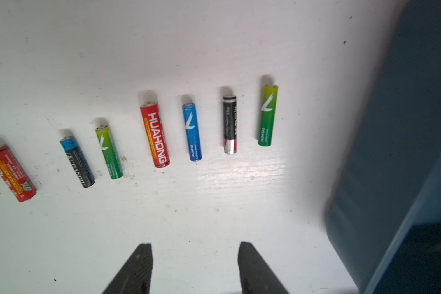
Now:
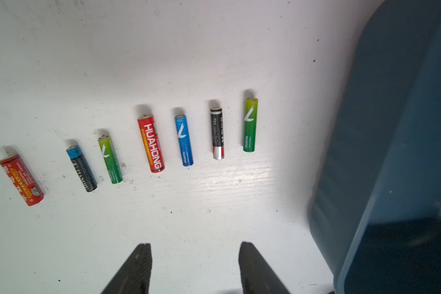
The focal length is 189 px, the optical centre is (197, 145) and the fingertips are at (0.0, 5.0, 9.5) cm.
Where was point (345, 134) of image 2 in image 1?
[375, 128]
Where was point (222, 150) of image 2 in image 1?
[234, 144]
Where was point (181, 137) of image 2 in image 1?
[189, 128]
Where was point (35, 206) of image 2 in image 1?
[27, 202]
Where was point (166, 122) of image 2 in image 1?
[172, 111]
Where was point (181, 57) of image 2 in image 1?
[191, 36]
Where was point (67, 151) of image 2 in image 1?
[60, 142]
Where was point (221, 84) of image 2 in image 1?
[236, 69]
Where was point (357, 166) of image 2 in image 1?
[392, 164]
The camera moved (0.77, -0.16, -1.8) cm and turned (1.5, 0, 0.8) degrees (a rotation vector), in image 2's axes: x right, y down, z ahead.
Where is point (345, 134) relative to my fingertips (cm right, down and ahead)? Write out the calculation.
Same point in image 1: (375, 128)
Lens distortion: small
Without the rotation = (375, 128) rotated by (-1.5, 0, -0.8) degrees = (374, 131)
Parallax in x = 374 − 345 = 29 px
Pixels from centre = 374 − 197 = 177 px
Depth = (focal length × move right − pixels from centre × move ahead) ÷ parallax = (189 × 0.77 − 177 × (-1.8)) ÷ 29 = (145.53 − (-318.6)) ÷ 29 = 464.13 ÷ 29 = 16.0 cm
Right of the camera = (x − centre x) × depth ÷ focal length = (345 − 197) × 16.0 ÷ 189 = 12.5 cm
Down from the camera = (y − centre y) × depth ÷ focal length = (134 − 145) × 16.0 ÷ 189 = -0.9 cm
From the fingertips = (right, down, depth) − fingertips = (12.5, -0.9, 16.0) − (0.0, 5.0, 9.5) = (12.5, -5.9, 6.5) cm
Between the fingers? no
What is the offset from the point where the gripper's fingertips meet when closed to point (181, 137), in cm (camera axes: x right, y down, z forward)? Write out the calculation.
Same point in image 1: (189, 128)
Lens distortion: small
Without the rotation = (189, 128) rotated by (-1.5, 0, -0.8) degrees = (189, 133)
Parallax in x = 189 − 181 = 8 px, too small to triangulate
Depth ≈ 16.1 cm
Right of the camera = (x − centre x) × depth ÷ focal length = (181 − 197) × 16.1 ÷ 189 = -1.4 cm
Down from the camera = (y − centre y) × depth ÷ focal length = (137 − 145) × 16.1 ÷ 189 = -0.7 cm
From the fingertips = (right, down, depth) − fingertips = (-1.4, -0.7, 16.1) − (0.0, 5.0, 9.5) = (-1.4, -5.7, 6.6) cm
Between the fingers? no
